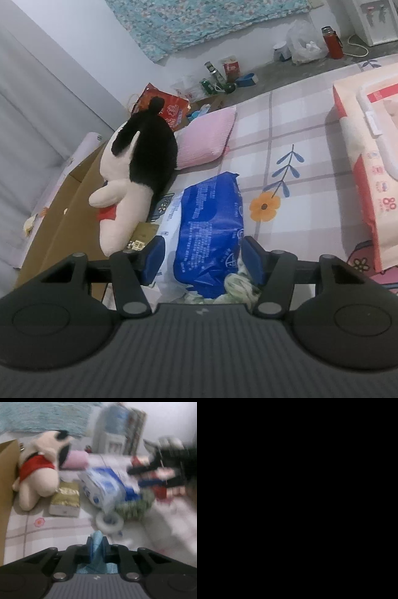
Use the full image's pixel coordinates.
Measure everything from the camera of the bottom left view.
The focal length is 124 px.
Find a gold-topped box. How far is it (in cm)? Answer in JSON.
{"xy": [65, 501], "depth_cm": 19.4}
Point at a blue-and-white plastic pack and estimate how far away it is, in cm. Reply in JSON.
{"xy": [104, 484], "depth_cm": 20.2}
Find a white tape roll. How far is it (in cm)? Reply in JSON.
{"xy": [111, 522], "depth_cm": 20.9}
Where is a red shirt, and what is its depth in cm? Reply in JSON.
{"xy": [36, 463], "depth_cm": 18.0}
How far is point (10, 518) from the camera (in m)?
0.195
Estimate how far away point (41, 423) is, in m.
1.084
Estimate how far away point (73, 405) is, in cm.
103.6
